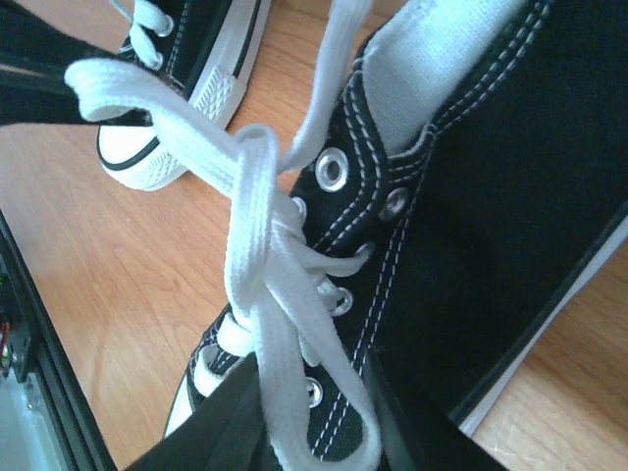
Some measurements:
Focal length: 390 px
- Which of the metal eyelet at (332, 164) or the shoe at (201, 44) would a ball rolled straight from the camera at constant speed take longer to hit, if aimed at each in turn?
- The shoe.
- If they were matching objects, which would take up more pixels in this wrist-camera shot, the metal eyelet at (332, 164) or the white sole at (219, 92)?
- The metal eyelet.
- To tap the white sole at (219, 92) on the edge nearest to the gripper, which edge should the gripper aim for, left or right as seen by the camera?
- Right.
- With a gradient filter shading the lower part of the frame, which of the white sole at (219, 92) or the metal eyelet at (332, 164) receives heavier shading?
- The metal eyelet.
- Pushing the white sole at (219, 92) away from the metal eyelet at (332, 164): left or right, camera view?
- Left.
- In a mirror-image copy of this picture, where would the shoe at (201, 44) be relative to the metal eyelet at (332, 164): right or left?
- Right.
